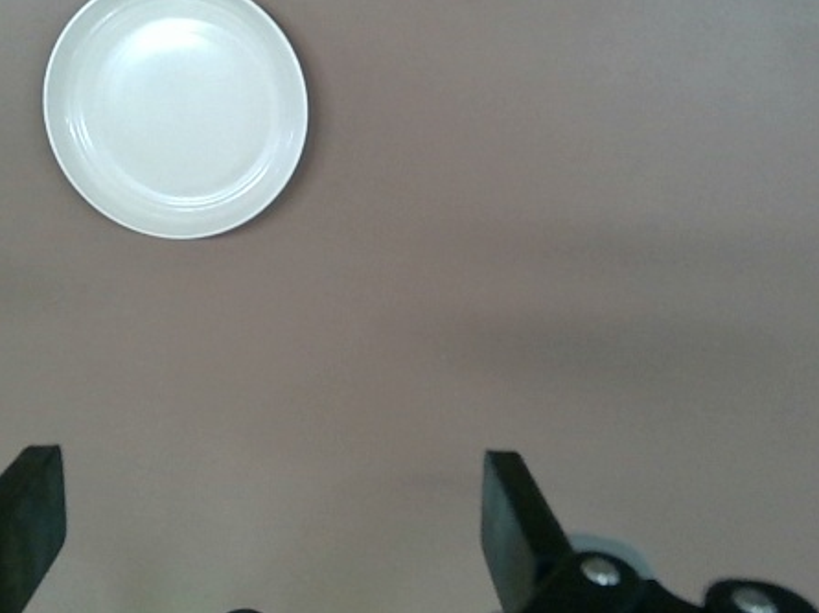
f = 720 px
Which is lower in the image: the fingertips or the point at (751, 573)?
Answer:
the point at (751, 573)
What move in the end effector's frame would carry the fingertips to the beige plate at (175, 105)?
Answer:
left by 10.3 cm, up by 9.2 cm and forward by 40.4 cm
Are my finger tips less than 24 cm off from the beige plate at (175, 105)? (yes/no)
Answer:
no
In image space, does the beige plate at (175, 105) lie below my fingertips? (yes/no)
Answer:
no
